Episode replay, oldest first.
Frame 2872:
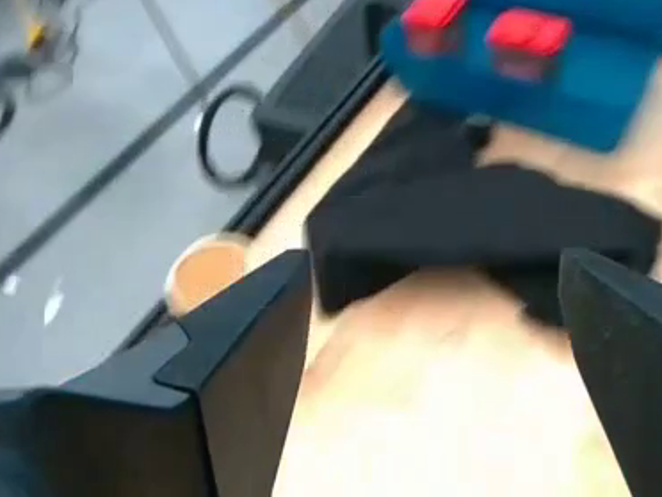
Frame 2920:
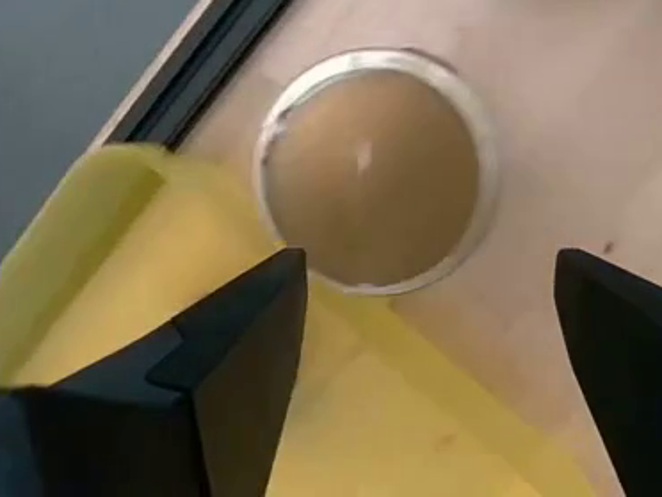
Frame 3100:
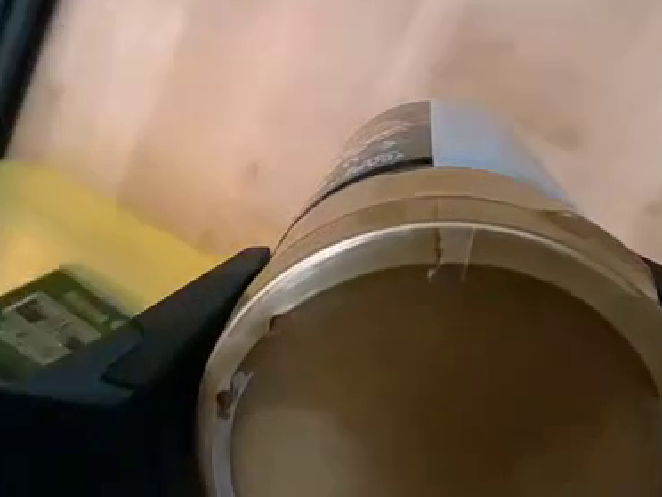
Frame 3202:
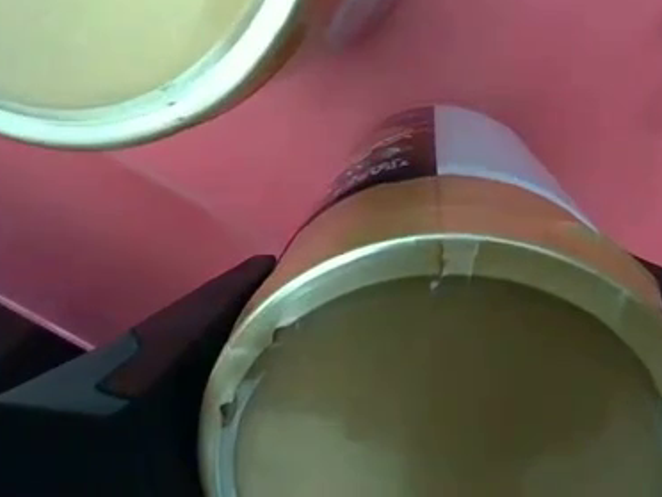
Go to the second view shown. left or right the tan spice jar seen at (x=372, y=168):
left
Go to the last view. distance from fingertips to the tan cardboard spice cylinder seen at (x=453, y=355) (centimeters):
4.6
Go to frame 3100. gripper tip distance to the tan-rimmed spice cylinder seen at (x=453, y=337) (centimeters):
4.5
